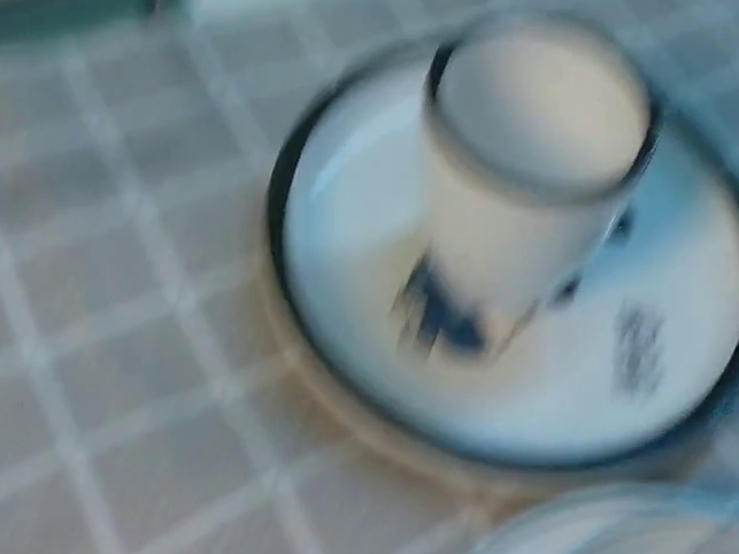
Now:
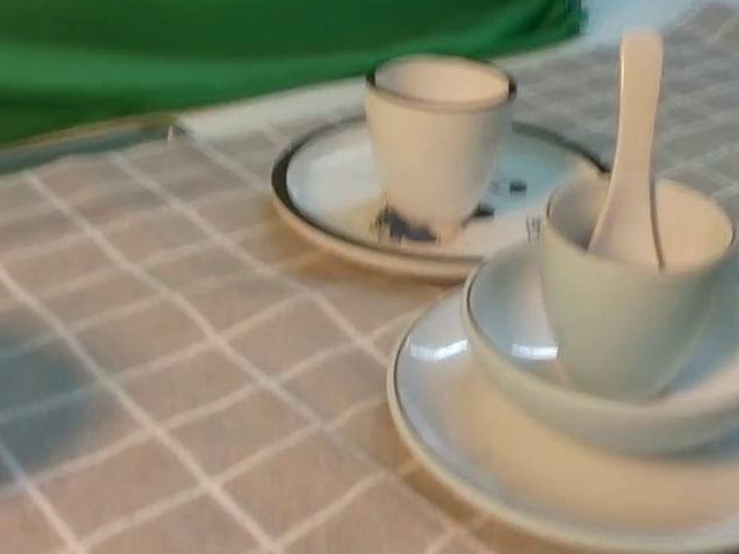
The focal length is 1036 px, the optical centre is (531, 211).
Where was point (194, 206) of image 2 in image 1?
[156, 200]
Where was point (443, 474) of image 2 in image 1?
out of view
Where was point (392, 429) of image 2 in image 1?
out of view
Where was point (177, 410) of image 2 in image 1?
out of view
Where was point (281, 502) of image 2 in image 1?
out of view
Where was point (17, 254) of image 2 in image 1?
out of view
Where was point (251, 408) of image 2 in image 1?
out of view
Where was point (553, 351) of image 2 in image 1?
out of view
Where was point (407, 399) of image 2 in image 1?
out of view
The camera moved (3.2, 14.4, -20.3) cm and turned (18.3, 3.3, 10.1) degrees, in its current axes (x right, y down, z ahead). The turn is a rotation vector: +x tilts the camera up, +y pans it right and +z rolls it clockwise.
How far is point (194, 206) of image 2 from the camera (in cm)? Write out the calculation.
Match in image 1: (156, 200)
Lens distortion: small
Without the rotation = (156, 200) rotated by (-18.3, -3.3, -10.1) degrees = (96, 623)
Parallax in y = 623 - 206 = 417 px
Pixels from centre = 623 - 211 = 412 px
Depth = (focal length * move down - pixels from centre * move ahead) / parallax = (1036 * 14.4 - 412 * (-20.3)) / 417 = (14918.4 - (-8363.6)) / 417 = 23282 / 417 = 55.8 cm
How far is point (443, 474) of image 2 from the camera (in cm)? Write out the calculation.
Match in image 1: out of view, so can't triangulate
Depth by eye ~ 36.0 cm
